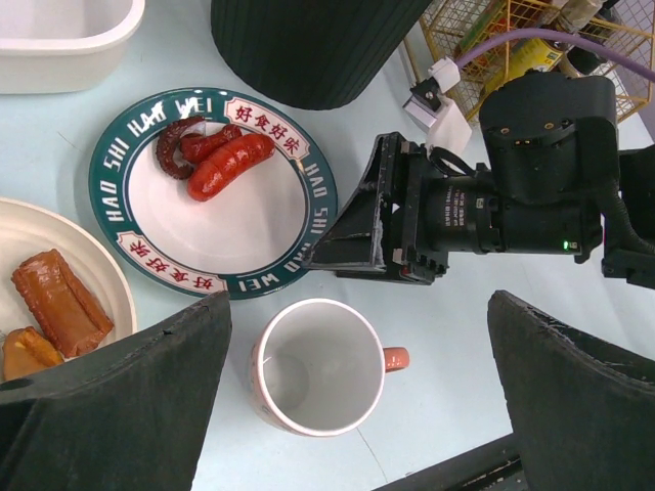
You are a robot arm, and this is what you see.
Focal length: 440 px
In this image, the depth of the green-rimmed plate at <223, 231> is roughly 0.383 metres.
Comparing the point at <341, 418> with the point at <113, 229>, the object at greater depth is the point at <113, 229>.
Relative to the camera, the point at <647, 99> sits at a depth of 0.524 metres.
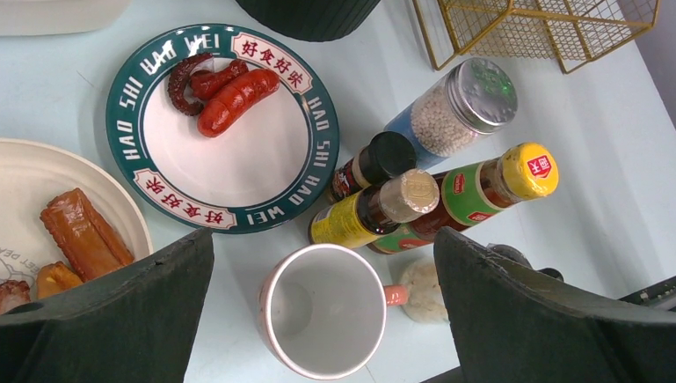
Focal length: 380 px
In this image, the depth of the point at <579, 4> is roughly 0.656 metres.
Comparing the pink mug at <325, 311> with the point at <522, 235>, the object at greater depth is the point at <522, 235>.
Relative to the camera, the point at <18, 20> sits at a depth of 0.270 metres.
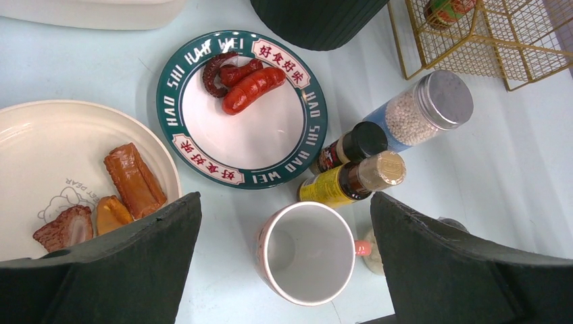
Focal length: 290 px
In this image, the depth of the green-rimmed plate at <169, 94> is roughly 0.315 metres.
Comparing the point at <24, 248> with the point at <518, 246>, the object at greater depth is the point at <518, 246>.
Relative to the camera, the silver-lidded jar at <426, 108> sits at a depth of 0.266 metres.
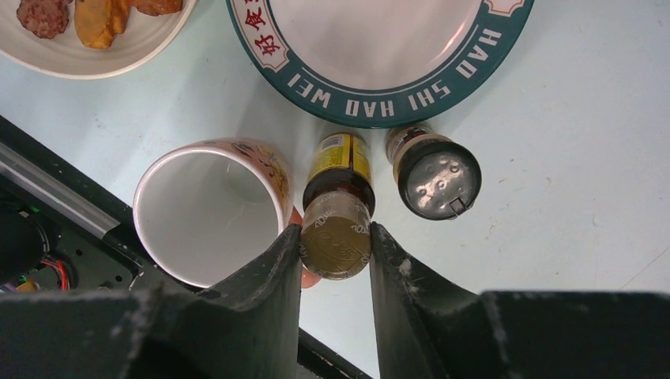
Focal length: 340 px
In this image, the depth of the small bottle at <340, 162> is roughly 0.183 metres.
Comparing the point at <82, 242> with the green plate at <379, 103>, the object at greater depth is the point at <82, 242>.
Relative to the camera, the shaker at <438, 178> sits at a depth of 0.165 metres.
